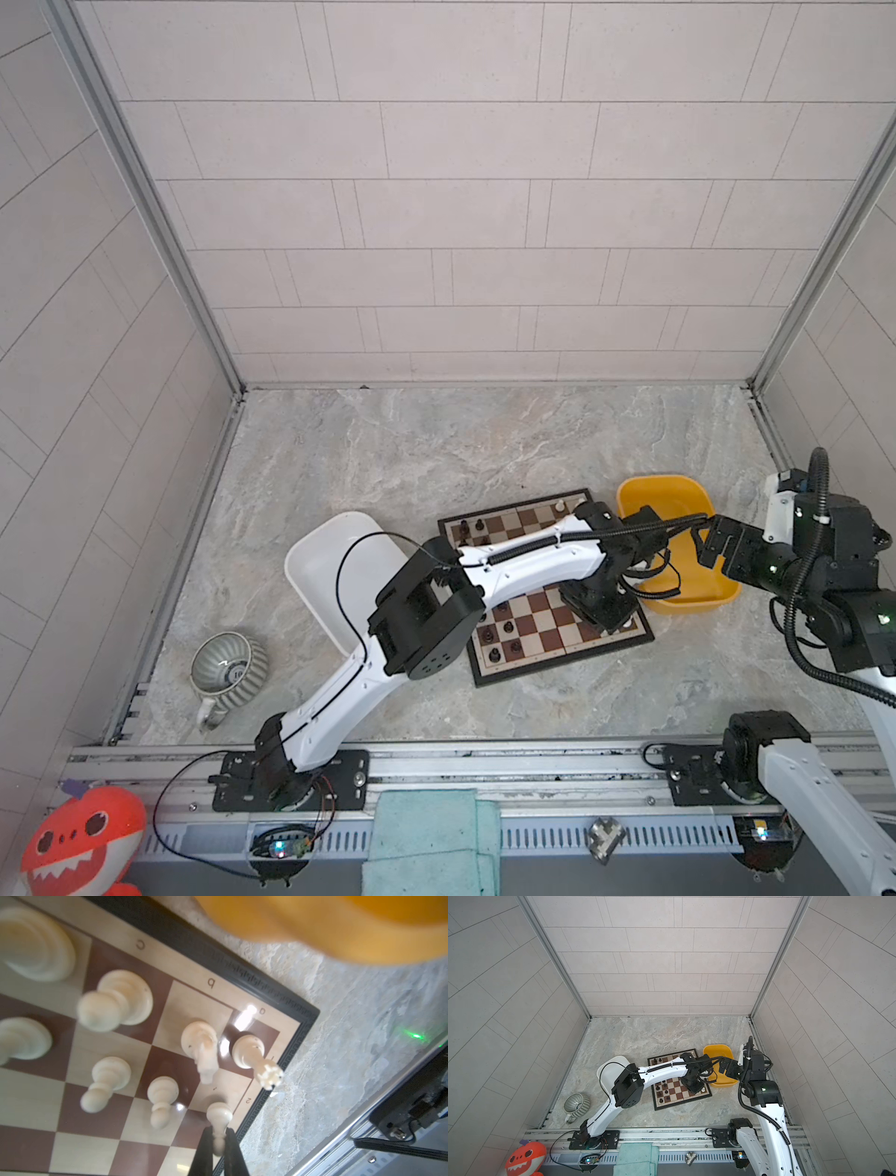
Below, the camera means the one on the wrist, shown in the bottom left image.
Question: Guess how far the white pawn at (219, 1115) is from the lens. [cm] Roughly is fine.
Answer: 9 centimetres

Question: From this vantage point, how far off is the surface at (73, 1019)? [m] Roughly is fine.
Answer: 0.07 metres

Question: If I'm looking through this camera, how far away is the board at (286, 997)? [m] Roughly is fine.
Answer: 0.08 metres

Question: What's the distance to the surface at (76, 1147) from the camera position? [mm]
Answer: 91 millimetres

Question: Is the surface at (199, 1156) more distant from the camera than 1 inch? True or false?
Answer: true

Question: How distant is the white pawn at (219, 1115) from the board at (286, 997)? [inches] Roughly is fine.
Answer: 3 inches

